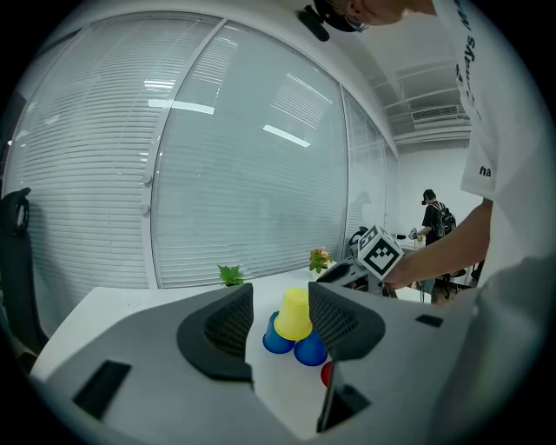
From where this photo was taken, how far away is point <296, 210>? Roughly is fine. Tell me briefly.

Point <296, 210> appears at a camera distance of 644 mm.

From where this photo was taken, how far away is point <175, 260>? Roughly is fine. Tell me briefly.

Point <175, 260> appears at a camera distance of 382 mm.

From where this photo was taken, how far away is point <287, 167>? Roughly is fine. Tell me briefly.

Point <287, 167> appears at a camera distance of 599 mm.

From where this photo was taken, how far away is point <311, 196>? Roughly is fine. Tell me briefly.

Point <311, 196> appears at a camera distance of 688 mm.

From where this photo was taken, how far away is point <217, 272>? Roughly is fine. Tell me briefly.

Point <217, 272> appears at a camera distance of 467 mm.

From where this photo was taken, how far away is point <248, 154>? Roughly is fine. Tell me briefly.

Point <248, 154> appears at a camera distance of 496 mm.

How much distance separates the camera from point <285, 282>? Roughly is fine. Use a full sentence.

From where the picture was taken, point <285, 282> is about 529 mm away.

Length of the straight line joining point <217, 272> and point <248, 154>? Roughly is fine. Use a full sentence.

The vector from point <217, 272> to point <248, 154> has a length of 491 mm.

